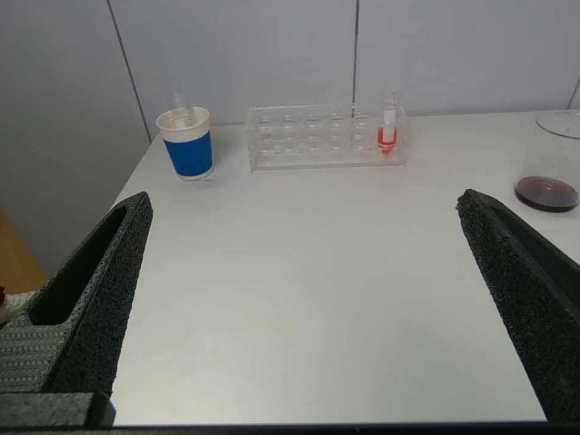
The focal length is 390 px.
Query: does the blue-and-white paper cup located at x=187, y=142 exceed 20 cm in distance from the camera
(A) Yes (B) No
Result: (A) Yes
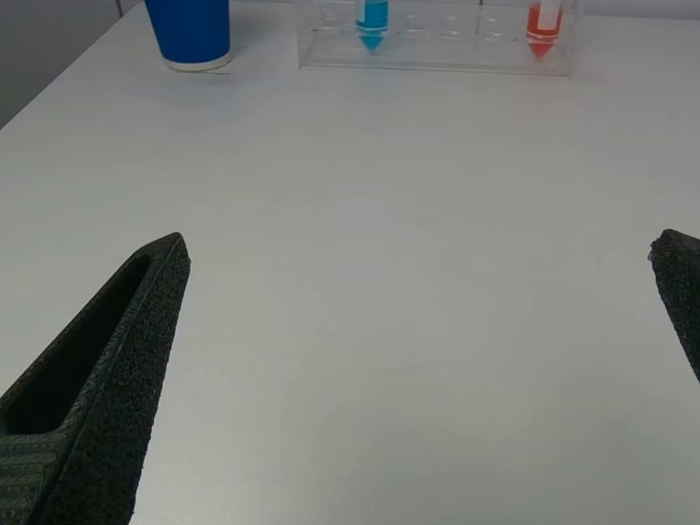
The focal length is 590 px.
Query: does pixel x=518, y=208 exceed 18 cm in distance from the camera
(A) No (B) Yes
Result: (B) Yes
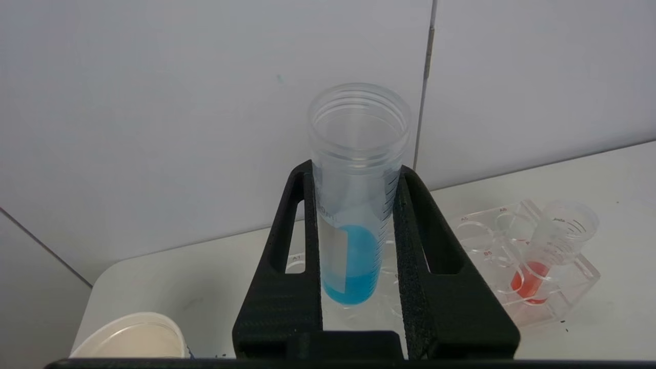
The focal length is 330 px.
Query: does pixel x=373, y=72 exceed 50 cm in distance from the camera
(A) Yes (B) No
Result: (B) No
